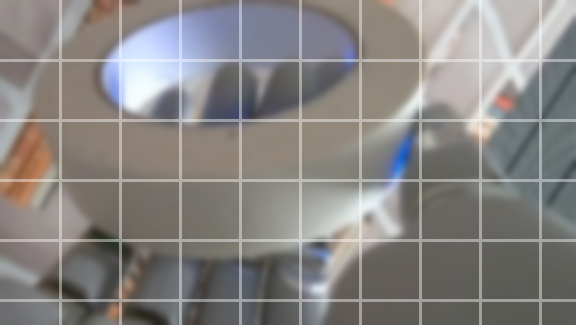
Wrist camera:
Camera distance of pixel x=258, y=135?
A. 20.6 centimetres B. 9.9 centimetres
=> B. 9.9 centimetres
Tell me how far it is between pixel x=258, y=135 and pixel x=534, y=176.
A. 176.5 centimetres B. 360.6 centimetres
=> A. 176.5 centimetres
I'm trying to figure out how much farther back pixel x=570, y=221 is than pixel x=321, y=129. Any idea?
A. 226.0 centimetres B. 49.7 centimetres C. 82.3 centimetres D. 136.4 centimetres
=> D. 136.4 centimetres
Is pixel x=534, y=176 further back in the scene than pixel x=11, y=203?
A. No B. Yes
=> B. Yes
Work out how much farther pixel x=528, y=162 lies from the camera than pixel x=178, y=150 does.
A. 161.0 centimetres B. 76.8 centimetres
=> A. 161.0 centimetres
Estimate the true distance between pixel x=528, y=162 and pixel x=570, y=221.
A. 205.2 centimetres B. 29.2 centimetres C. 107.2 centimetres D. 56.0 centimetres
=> B. 29.2 centimetres
